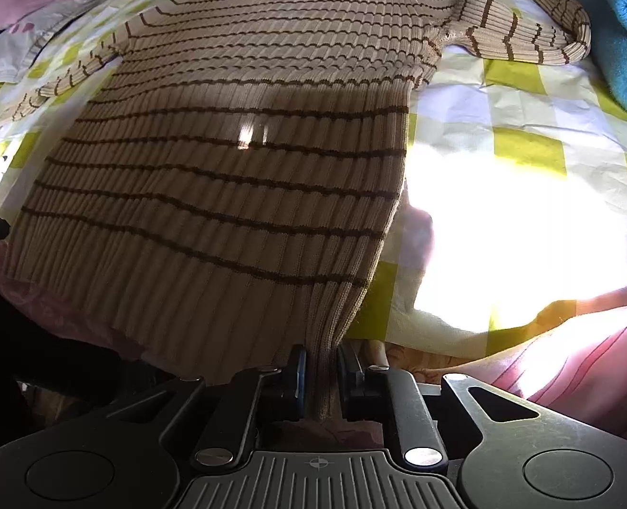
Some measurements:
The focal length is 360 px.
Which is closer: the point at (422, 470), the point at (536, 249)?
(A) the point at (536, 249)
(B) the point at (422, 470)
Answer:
(B)
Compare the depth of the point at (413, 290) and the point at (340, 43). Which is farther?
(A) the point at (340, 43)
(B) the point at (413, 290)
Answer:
(A)
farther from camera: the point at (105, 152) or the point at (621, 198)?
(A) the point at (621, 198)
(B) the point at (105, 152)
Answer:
(B)
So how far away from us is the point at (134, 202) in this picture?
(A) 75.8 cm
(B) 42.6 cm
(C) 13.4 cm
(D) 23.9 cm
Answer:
(D)
